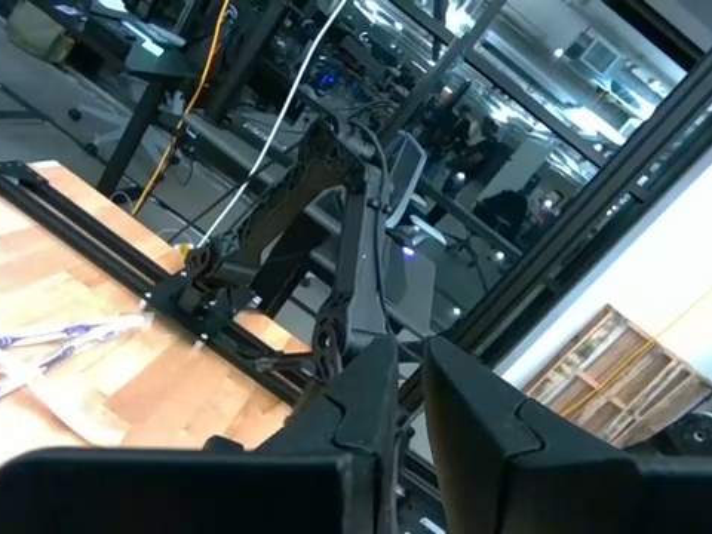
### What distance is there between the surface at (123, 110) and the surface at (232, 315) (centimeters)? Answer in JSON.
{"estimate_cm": 338.1}

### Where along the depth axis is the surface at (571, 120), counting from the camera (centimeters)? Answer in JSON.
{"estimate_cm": 351.4}

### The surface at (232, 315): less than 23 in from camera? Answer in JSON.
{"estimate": false}

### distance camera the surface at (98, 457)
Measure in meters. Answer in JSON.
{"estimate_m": 0.035}

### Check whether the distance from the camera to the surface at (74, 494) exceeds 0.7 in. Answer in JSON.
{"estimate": true}

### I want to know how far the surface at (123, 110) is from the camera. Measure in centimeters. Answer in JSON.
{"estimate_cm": 357.1}

